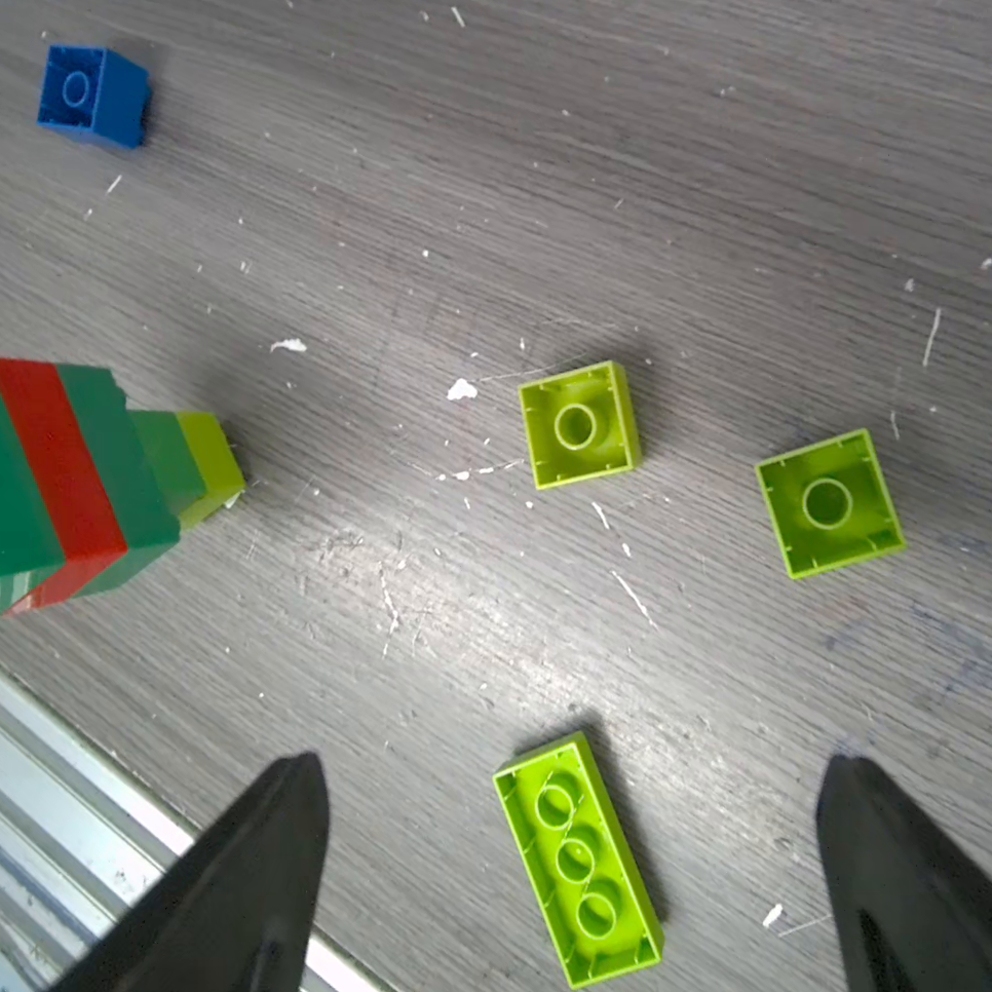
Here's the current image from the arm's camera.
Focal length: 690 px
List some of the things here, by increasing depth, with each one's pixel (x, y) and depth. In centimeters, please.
1. lime green toy brick: [830, 505], 19.5 cm
2. lime green toy brick: [148, 528], 21.8 cm
3. lime green toy brick: [603, 923], 21.8 cm
4. lime green toy brick: [580, 424], 22.2 cm
5. lime green toy brick: [211, 449], 26.1 cm
6. blue toy brick: [89, 94], 27.9 cm

